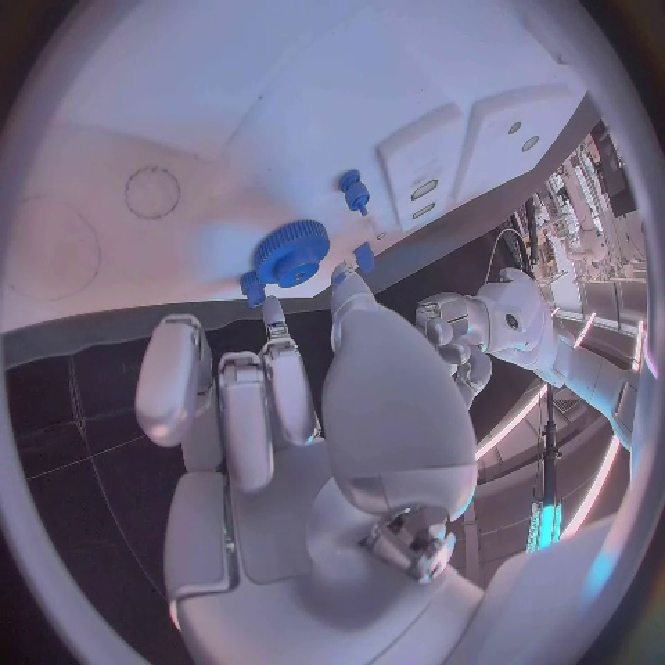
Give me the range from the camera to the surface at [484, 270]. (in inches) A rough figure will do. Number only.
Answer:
20
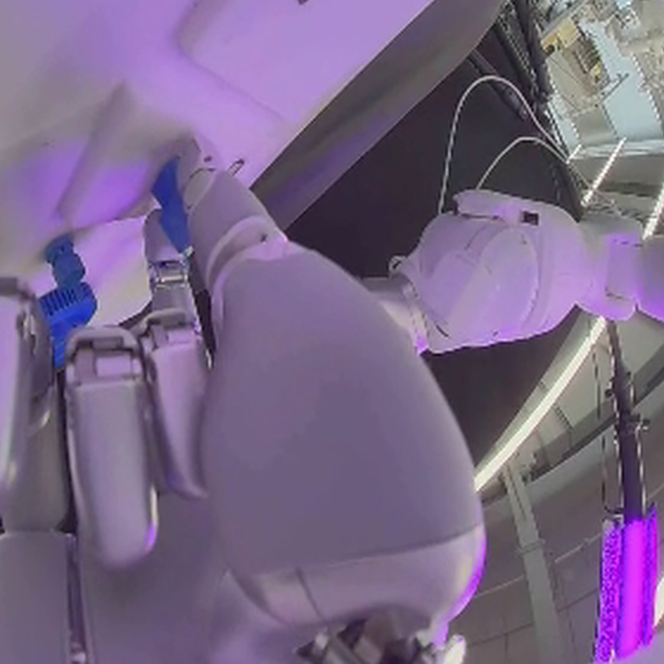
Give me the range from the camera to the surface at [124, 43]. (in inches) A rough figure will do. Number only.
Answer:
2
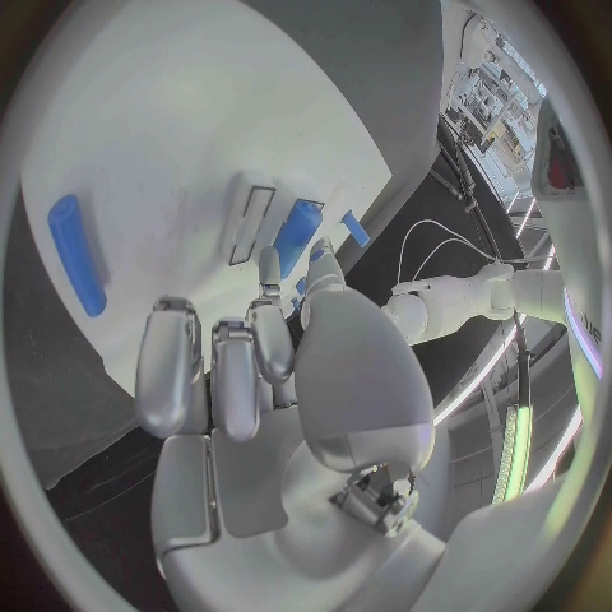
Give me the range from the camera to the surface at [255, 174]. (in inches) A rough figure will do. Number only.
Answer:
4
